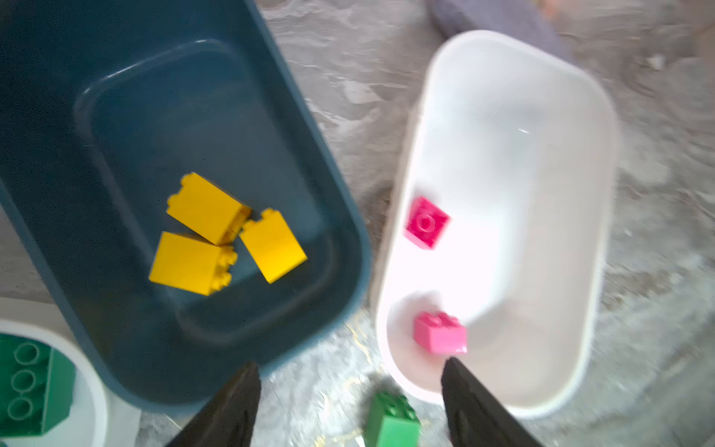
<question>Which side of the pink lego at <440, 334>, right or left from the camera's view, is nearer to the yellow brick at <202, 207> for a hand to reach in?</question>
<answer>Left.</answer>
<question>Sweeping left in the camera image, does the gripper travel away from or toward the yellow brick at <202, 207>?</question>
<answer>Toward.</answer>
